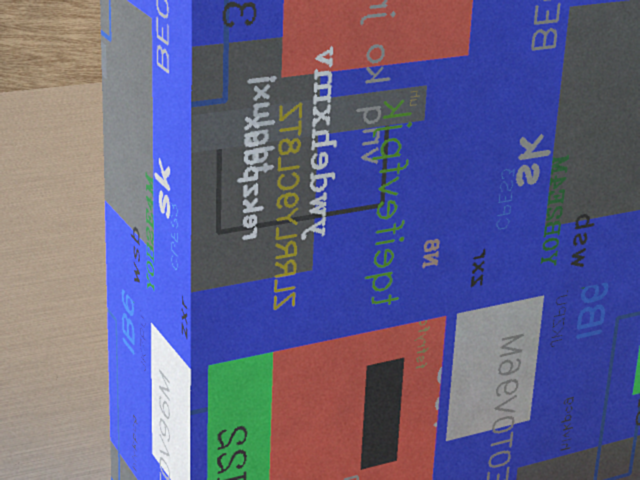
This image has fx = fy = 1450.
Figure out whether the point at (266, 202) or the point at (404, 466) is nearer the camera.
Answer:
The point at (266, 202).
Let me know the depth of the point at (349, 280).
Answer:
Roughly 33.1 cm.
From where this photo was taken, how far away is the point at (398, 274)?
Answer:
Roughly 33.7 cm.
